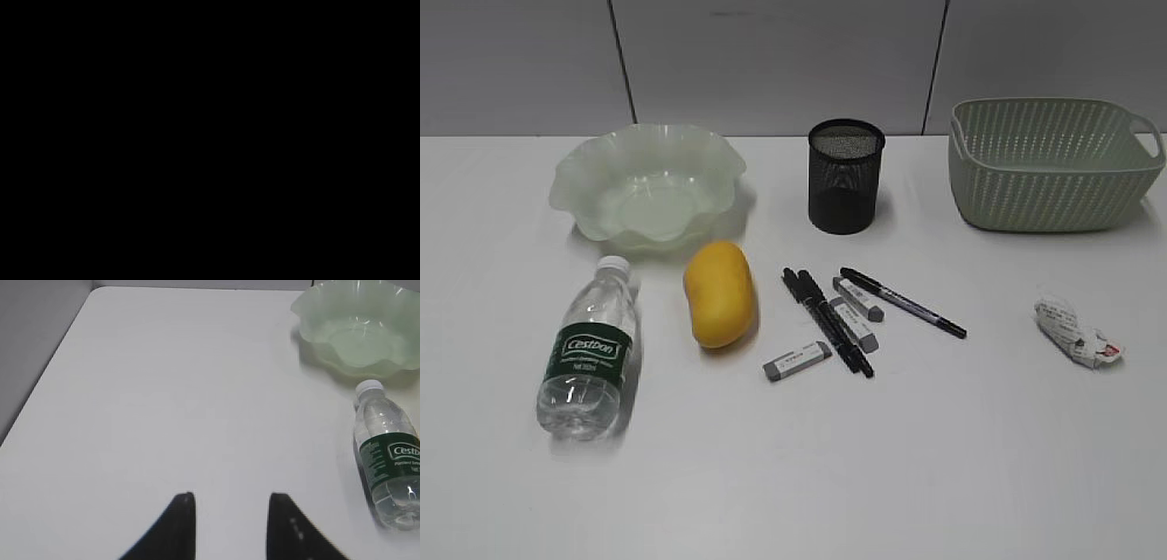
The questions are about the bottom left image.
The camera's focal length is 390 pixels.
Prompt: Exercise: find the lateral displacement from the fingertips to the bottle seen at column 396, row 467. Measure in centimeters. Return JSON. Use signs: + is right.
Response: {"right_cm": 15.6}

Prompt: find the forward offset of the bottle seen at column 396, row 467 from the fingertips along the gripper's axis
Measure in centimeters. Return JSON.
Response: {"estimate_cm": 22.3}

